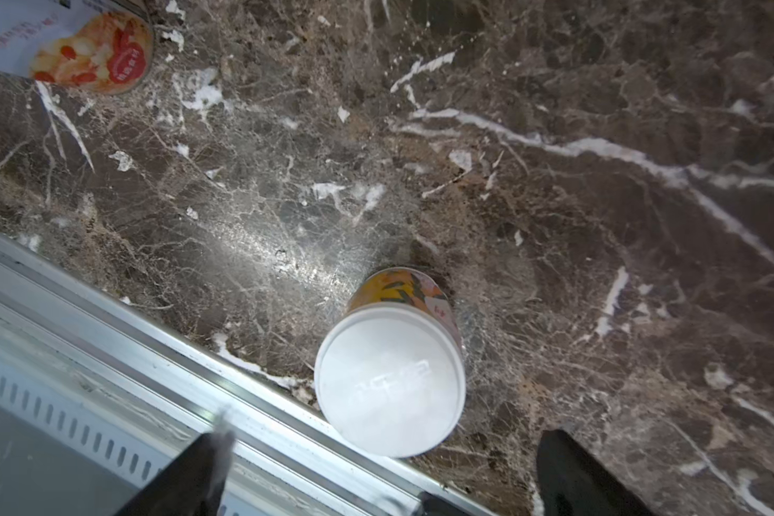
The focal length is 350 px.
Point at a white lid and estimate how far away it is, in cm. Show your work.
Location: (389, 373)
Edge pixels: (336, 325), (447, 436)
Size in pixels = √((447 - 336)² + (436 - 325)²) = 157 px
Physical size ≈ 6.5 cm
Distance from the camera = focal length · physical size / size in pixels = 350 · 6.5 / 157 = 14.5 cm
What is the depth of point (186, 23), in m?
0.21
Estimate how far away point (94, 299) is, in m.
0.26
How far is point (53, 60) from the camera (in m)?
0.17
